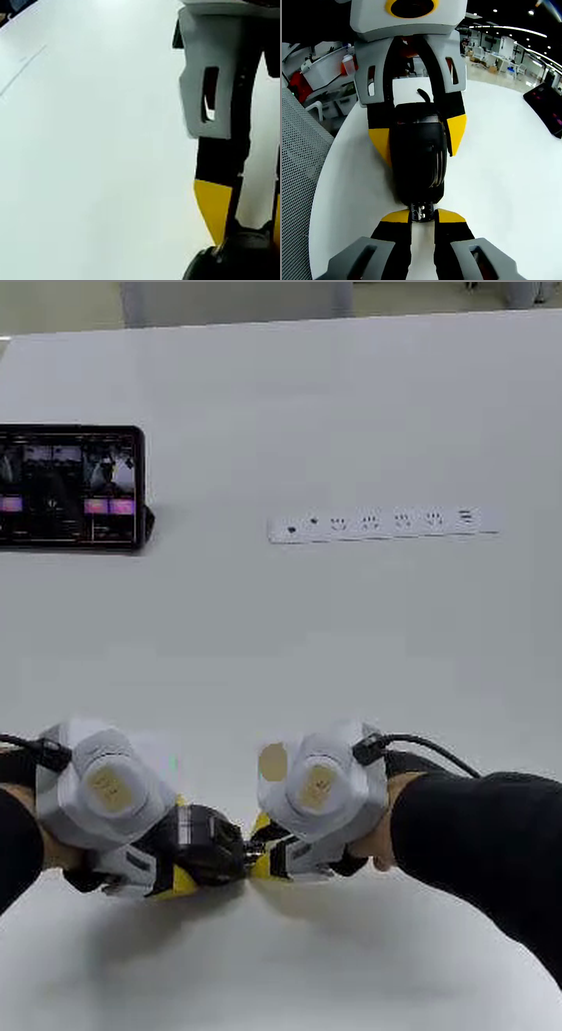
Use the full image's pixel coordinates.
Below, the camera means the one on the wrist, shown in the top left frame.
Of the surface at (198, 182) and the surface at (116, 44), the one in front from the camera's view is the surface at (198, 182).
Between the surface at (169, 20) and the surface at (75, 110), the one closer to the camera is the surface at (75, 110).
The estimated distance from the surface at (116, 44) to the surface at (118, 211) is 28 centimetres.
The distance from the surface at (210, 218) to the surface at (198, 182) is 2 centimetres.
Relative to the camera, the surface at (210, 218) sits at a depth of 14 centimetres.
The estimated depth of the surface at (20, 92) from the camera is 41 centimetres.
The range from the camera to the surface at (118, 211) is 20 centimetres.
